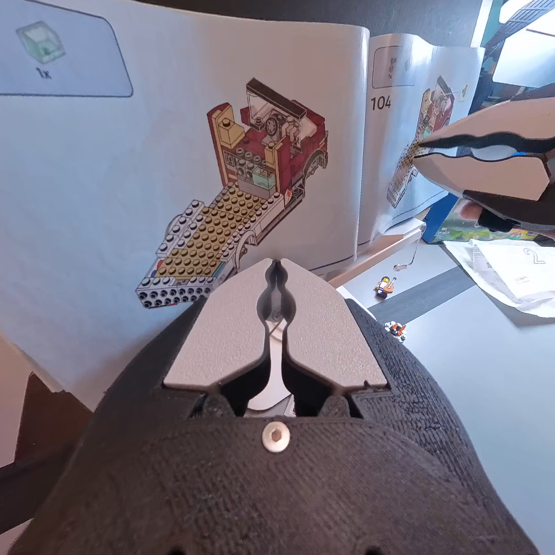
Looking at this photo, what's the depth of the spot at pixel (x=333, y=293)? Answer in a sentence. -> Its depth is about 99 mm.
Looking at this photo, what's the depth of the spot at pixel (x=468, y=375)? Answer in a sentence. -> Its depth is about 308 mm.
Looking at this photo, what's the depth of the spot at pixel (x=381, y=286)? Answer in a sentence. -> Its depth is about 390 mm.
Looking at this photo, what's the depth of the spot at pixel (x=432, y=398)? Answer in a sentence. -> Its depth is about 61 mm.
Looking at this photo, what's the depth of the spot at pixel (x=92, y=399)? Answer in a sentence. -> Its depth is about 97 mm.
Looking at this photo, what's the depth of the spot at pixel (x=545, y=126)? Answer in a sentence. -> Its depth is about 150 mm.
